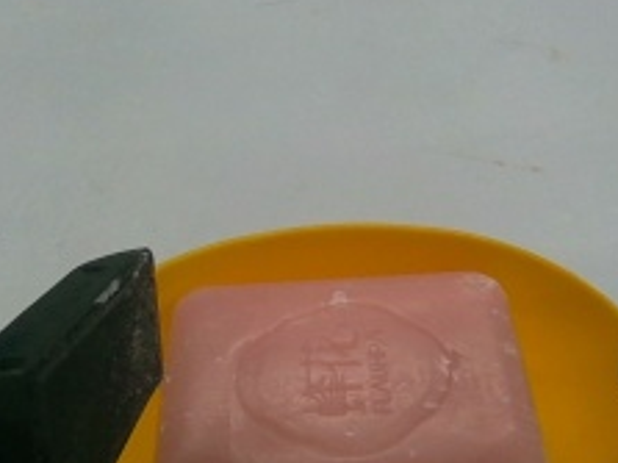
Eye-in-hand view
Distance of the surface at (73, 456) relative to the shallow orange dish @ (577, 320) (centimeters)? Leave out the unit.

11.0

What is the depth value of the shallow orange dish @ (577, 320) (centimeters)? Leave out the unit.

13.4

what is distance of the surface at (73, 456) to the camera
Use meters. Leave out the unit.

0.070

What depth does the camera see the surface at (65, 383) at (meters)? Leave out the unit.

0.069

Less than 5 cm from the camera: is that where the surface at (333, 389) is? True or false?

False

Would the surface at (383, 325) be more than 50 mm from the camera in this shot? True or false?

True

